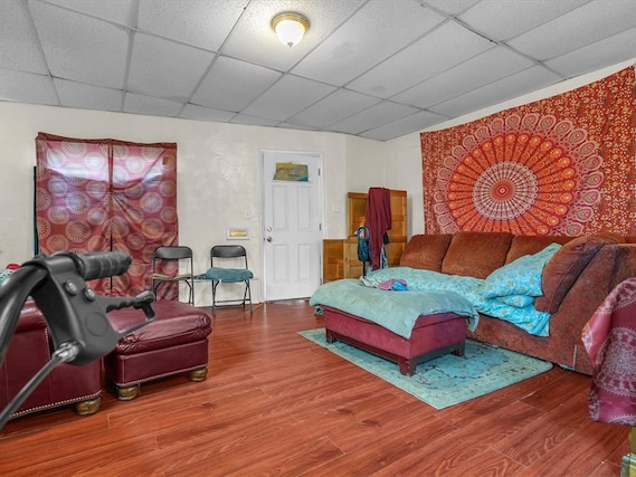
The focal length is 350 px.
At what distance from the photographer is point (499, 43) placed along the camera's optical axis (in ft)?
9.08

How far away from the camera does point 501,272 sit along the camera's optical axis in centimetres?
293

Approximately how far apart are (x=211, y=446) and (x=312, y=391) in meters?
0.72

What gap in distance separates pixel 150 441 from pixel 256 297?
310cm

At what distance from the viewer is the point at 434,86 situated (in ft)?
11.6

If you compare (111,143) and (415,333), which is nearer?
(415,333)

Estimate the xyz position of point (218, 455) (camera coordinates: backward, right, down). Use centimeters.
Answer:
(-156, -46, 99)

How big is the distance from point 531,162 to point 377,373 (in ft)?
9.23

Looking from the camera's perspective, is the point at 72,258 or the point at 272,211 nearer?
the point at 72,258

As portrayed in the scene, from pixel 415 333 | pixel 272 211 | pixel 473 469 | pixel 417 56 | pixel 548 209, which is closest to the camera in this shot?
pixel 473 469

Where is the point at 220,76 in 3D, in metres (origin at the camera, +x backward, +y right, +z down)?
(-3.19, -0.91, -1.51)

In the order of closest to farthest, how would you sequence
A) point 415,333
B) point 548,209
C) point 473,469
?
point 473,469
point 415,333
point 548,209

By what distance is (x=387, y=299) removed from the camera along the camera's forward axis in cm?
251

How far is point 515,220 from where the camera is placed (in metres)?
3.87

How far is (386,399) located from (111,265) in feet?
6.51

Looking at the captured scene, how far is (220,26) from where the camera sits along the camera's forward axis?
2397mm

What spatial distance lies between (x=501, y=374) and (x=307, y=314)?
2.22 metres

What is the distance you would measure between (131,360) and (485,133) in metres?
4.19

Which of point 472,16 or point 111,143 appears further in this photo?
point 111,143

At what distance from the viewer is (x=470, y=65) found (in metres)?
3.11

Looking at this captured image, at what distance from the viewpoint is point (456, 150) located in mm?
4429

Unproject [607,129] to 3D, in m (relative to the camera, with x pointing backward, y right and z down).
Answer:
(-3.15, 2.53, -0.96)

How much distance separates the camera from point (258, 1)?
216 cm
